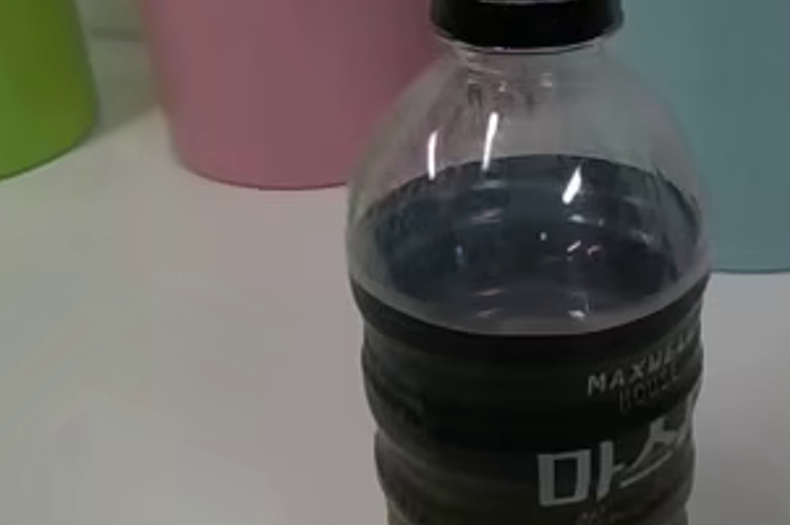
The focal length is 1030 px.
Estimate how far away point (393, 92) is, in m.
0.470
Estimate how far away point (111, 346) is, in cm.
37.1
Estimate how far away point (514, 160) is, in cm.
16.7
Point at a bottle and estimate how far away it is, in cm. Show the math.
Pixel: (527, 262)
Opposite edges: (366, 333), (701, 289)
Span in pixels = √((701 - 366)² + (333 - 289)²) = 338 px
Real span ≈ 6.0 cm
Distance = focal length · real span / span in pixels = 1030 · 6.0 / 338 = 18.3 cm
